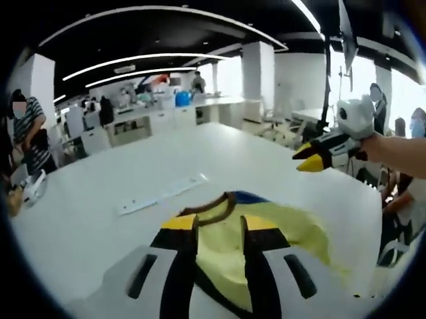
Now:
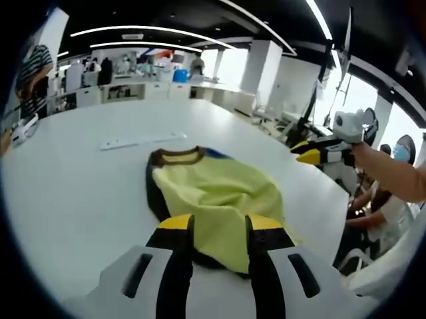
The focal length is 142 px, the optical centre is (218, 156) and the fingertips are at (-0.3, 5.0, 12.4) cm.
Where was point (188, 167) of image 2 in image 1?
[222, 225]
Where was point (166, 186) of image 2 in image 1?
[205, 258]
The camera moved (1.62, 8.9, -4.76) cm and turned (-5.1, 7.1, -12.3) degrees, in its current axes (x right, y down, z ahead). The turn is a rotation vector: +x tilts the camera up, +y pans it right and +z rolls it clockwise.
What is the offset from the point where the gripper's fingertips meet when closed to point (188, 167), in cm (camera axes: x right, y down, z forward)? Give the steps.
Same point in image 1: (222, 225)
Lens distortion: too large to triangulate
Depth by eye ≈ 33.2 cm
Right of the camera ≈ -7.3 cm
Down from the camera ≈ 2.7 cm
From the fingertips = (right, down, depth) − fingertips = (-7.3, 2.7, 33.2) − (-0.3, 5.0, 12.4) = (-7.0, -2.3, 20.8) cm
Between the fingers? no
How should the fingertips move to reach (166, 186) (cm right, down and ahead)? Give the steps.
Same point in image 1: (205, 258)
Lens distortion: too large to triangulate
Depth by eye ≈ 21.6 cm
Right of the camera ≈ -8.4 cm
Down from the camera ≈ 4.9 cm
From the fingertips = (right, down, depth) − fingertips = (-8.4, 4.9, 21.6) − (-0.3, 5.0, 12.4) = (-8.1, -0.1, 9.2) cm
Between the fingers? no
